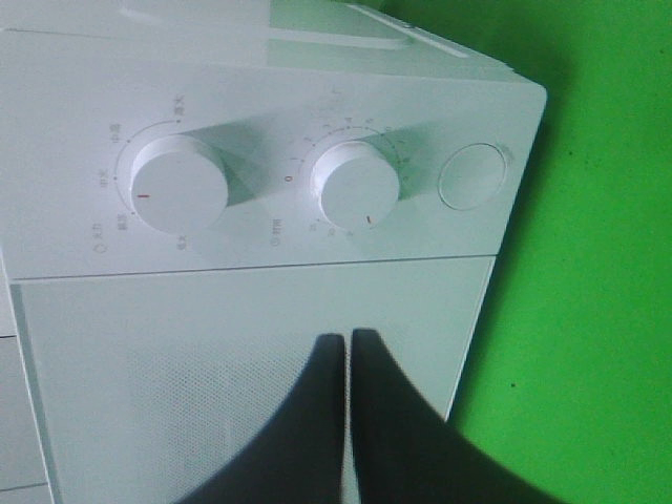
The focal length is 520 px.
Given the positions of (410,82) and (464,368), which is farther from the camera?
(464,368)

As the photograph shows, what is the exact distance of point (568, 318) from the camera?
248 millimetres

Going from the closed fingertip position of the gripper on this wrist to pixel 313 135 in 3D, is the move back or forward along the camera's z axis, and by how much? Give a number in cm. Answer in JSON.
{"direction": "forward", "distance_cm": 10.0}

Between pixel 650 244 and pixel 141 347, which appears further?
pixel 141 347

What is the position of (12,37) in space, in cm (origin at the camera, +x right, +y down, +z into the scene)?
(-11.1, -6.7, 18.1)

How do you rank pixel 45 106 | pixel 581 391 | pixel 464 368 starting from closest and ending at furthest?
1. pixel 45 106
2. pixel 581 391
3. pixel 464 368

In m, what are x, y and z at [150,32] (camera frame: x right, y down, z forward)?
(-0.074, -0.080, 0.211)

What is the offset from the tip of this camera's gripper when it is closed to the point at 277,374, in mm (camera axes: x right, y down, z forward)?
(-32, 46, 166)

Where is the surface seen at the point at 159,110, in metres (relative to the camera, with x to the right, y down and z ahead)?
(-0.068, -0.047, 0.202)

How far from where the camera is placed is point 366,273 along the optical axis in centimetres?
26.5

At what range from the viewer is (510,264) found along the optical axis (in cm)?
29.1

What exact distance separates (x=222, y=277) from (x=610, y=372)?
0.575 feet

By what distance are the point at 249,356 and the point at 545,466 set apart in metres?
0.157

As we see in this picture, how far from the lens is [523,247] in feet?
0.923

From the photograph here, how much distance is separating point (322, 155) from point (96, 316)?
0.128m

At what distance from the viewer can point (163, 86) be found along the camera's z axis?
7.82 inches

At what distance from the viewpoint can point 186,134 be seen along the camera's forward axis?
207mm

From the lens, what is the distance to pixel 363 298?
273 millimetres

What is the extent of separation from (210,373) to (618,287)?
198 mm

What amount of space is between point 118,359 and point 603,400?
22.3 centimetres

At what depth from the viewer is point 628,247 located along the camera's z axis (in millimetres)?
218

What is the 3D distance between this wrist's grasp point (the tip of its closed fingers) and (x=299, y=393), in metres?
0.032

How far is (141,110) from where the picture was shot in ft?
0.660

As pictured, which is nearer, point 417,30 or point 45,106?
point 45,106

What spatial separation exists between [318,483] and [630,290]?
19.5 centimetres

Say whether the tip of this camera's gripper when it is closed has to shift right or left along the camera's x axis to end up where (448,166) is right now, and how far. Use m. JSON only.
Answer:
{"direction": "right", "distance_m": 0.052}

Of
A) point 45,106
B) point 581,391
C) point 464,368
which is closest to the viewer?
point 45,106
